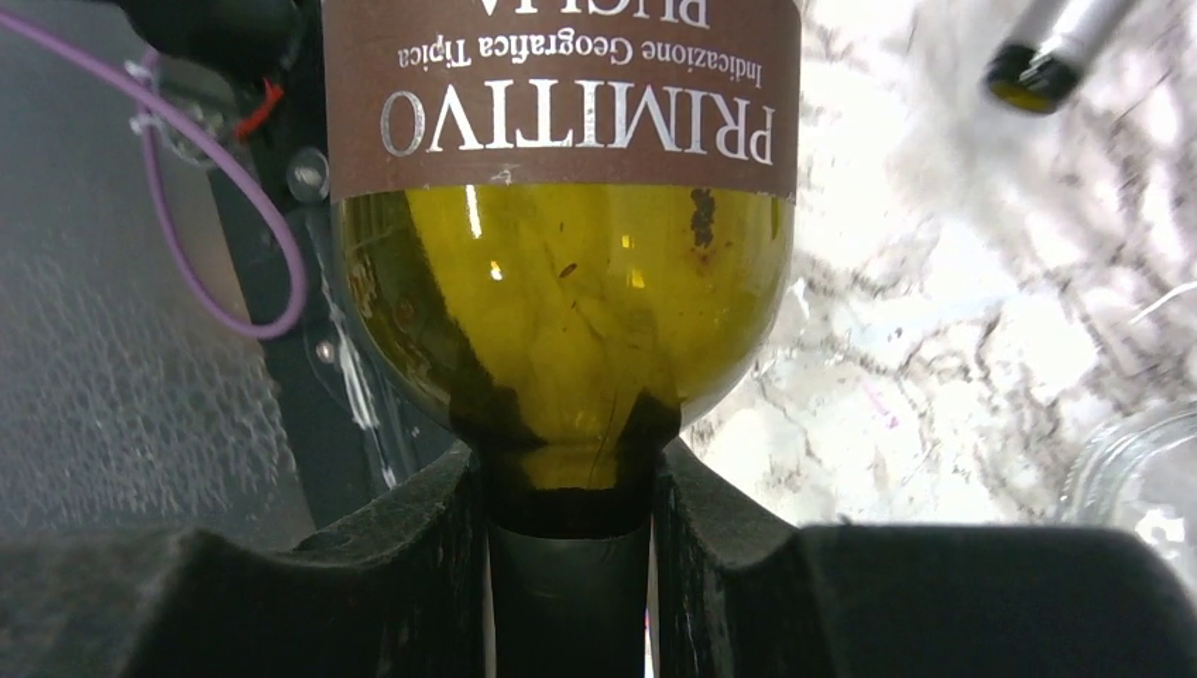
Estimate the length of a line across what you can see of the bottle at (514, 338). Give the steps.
Physical size ≈ 6.4 cm
Opposite edges: (364, 338), (762, 338)
Size in pixels = 762 - 364 = 398 px
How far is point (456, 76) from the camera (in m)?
0.078
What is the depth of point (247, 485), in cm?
38.1
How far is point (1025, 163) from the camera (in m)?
0.244
